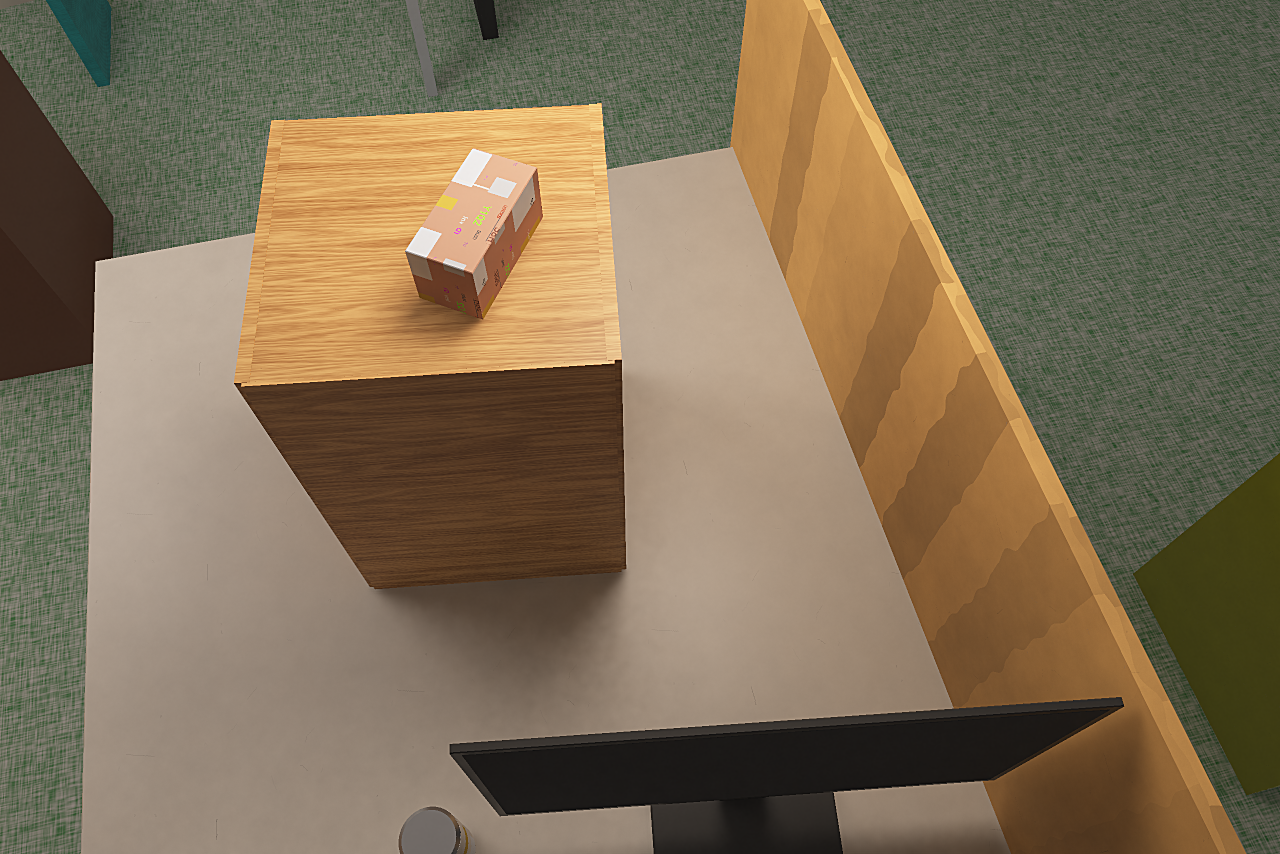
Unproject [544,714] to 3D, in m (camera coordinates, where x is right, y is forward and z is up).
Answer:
(-0.119, 1.247, -0.359)

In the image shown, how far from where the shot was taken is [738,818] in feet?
3.868

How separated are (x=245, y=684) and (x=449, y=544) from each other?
0.328 m

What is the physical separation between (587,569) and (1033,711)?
0.634m

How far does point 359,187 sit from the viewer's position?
0.989 meters

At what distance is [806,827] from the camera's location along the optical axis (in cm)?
117.4

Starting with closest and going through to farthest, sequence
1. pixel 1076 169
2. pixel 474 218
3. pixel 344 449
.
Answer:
pixel 474 218
pixel 344 449
pixel 1076 169

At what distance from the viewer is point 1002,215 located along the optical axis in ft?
9.112

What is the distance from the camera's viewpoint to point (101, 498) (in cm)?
138.9

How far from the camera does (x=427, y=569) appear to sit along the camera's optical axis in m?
1.279

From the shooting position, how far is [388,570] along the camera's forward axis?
1.272m

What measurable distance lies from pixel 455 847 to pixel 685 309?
2.757ft

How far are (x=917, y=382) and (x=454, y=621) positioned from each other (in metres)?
0.658

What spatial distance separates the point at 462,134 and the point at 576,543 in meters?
0.506

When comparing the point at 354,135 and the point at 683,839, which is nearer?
the point at 354,135

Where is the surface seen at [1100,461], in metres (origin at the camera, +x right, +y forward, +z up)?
(1.108, 2.403, -0.083)

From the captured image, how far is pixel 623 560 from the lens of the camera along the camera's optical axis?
4.307ft

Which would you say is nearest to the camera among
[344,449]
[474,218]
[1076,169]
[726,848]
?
[474,218]

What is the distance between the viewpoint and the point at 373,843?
1.173 meters

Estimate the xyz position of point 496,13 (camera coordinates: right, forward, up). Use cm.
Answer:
(-45.6, 317.6, 131.5)

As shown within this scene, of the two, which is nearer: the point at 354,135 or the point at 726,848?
the point at 354,135

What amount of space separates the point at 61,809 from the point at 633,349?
1.538 m

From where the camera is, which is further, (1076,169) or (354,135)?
(1076,169)
